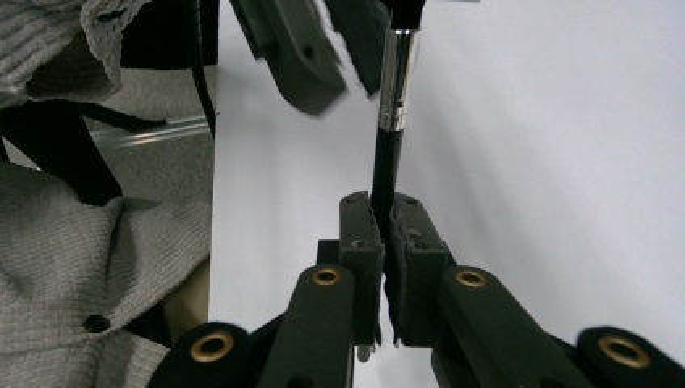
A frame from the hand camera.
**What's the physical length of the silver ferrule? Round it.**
~2 cm

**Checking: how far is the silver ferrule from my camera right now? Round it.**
~7 cm

